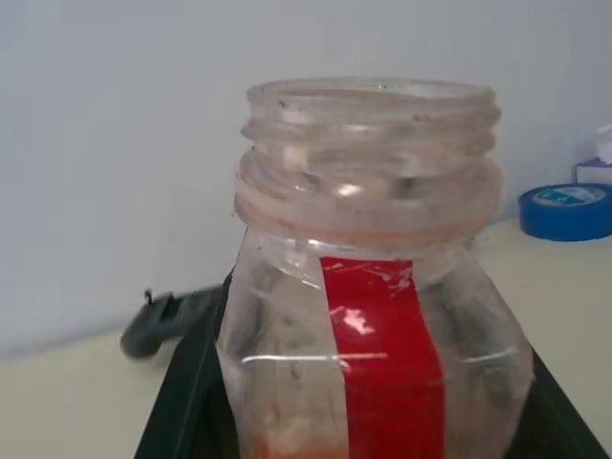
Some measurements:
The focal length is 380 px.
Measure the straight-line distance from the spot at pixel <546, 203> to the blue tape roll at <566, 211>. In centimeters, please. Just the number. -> 3.2
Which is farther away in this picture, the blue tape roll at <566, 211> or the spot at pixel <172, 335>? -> blue tape roll at <566, 211>
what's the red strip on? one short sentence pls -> The red strip is on the front of the clear plastic container.
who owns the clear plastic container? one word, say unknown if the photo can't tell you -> Unknown
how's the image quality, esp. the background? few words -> Soft, with a blurry background
